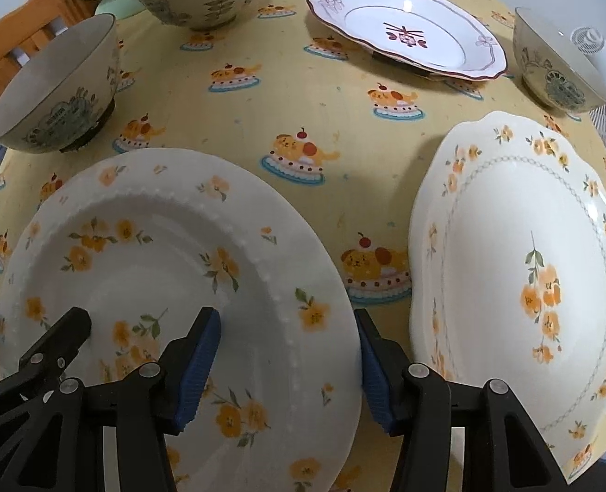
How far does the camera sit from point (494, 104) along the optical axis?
6.93 inches

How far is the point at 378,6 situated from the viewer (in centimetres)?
20.3

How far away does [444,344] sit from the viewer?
0.352 ft

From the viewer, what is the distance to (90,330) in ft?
0.389

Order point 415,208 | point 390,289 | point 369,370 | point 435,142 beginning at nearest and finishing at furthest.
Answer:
1. point 369,370
2. point 415,208
3. point 390,289
4. point 435,142

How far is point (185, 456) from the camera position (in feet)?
0.342

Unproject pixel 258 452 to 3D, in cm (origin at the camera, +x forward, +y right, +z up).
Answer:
(9.6, -1.7, -8.7)

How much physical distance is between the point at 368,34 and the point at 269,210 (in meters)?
0.194

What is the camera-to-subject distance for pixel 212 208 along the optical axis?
11.2cm

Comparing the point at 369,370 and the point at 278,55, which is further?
the point at 278,55

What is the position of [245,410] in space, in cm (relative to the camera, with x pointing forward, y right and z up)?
(11.0, -2.4, -7.3)

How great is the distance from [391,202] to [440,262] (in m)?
0.047

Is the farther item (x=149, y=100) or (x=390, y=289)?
(x=149, y=100)

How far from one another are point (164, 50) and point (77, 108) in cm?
12.5

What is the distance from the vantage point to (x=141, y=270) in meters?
0.128

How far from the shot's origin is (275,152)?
0.157 metres

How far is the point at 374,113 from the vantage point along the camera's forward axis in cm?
16.7

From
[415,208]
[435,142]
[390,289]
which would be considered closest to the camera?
[415,208]

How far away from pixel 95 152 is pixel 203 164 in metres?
0.121

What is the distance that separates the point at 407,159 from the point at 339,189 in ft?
0.158

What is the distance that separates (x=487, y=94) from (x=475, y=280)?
17.0cm

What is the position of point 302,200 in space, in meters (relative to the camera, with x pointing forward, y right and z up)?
(0.149, 0.000, 0.024)

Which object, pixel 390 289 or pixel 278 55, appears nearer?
pixel 390 289
